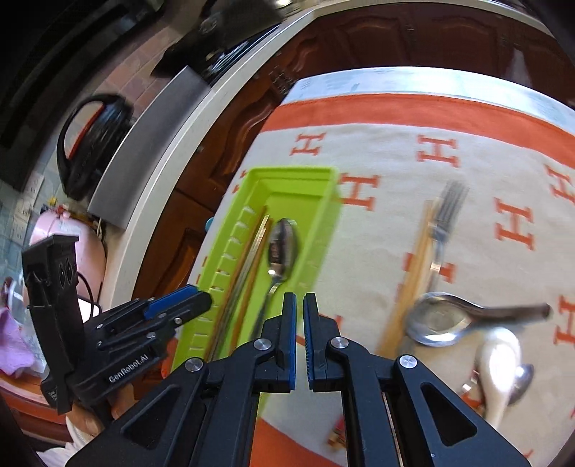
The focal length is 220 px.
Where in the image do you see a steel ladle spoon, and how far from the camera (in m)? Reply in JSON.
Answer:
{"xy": [442, 321], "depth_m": 0.144}

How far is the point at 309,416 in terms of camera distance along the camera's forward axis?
16.5cm

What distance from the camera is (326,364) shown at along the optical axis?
7.2 cm

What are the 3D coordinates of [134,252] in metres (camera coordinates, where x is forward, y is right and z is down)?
(0.293, -0.270, 0.009)

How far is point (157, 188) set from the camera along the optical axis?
30.6 cm

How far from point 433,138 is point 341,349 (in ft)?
0.815

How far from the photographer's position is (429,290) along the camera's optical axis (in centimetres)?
15.9

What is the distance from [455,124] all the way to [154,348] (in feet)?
1.200

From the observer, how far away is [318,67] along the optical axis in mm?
578

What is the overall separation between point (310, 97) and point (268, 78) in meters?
0.208

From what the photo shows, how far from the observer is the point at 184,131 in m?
0.327

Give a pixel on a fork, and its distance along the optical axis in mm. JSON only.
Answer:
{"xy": [446, 215], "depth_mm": 170}

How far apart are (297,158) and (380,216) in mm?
149

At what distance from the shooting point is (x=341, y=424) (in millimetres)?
149

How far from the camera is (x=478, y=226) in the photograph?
15.0cm

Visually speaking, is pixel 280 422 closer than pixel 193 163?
Yes

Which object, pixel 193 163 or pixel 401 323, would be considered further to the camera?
pixel 193 163

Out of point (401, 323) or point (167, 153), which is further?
point (167, 153)

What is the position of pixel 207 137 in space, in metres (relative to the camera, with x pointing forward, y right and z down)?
(0.370, -0.178, -0.215)

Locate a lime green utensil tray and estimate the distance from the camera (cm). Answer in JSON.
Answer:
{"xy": [325, 223], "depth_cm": 19.6}

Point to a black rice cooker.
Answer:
(90, 143)

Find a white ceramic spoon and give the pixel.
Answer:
(499, 363)
